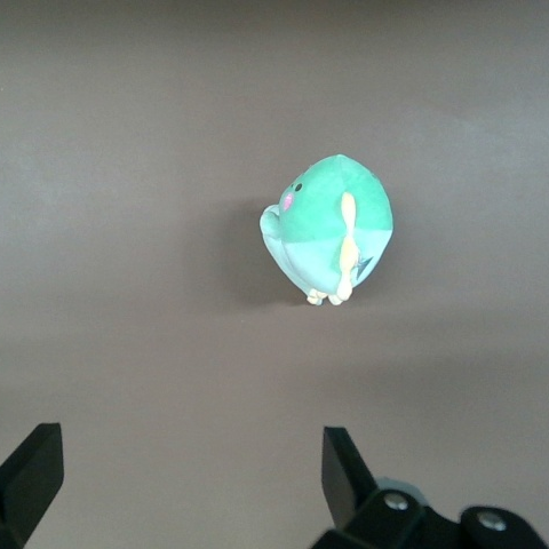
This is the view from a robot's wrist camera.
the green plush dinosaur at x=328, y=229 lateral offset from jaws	4 in to the right.
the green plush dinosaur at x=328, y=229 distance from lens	15 in.
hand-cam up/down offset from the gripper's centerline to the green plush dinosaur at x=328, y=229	3 in up.
